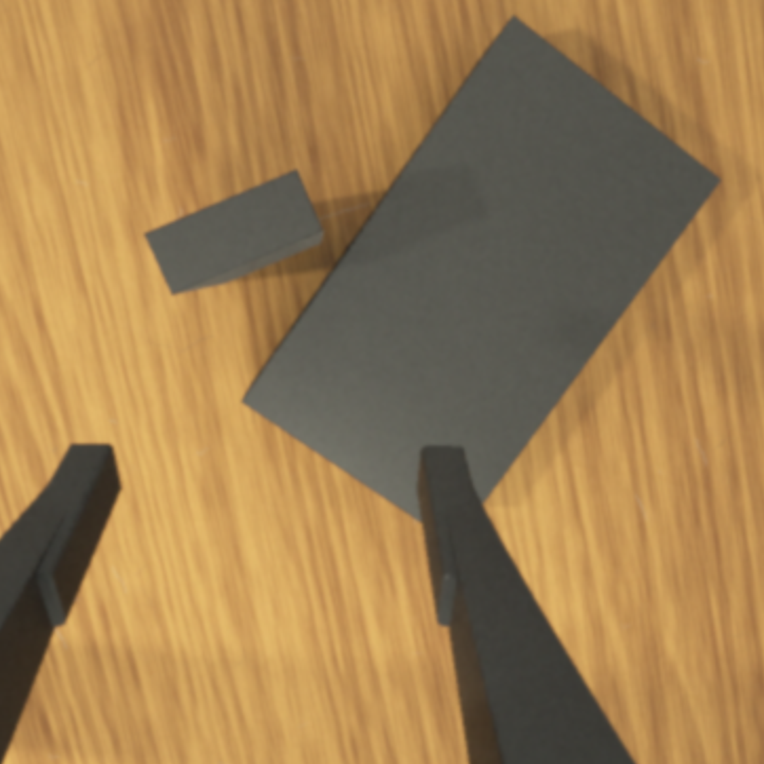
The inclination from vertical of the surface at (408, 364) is 90 deg.
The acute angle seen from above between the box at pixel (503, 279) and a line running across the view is 54 deg.
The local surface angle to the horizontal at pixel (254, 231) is 0 deg.
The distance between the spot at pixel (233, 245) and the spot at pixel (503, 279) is 15 centimetres.
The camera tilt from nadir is 12 deg.
